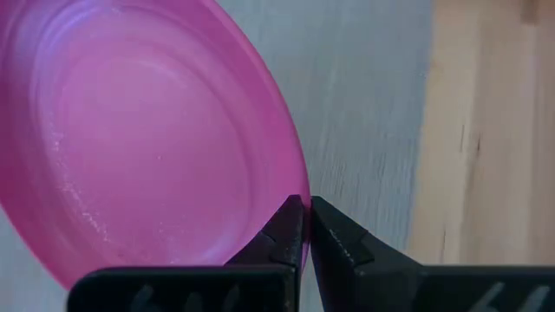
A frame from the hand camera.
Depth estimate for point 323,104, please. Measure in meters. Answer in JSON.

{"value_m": 0.224}

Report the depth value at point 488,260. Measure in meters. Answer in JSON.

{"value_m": 0.197}

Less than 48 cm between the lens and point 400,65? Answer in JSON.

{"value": true}

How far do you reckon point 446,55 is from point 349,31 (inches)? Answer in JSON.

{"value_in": 3.1}

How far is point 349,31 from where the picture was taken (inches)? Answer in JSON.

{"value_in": 9.3}

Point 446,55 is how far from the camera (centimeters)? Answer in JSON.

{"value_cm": 22.5}

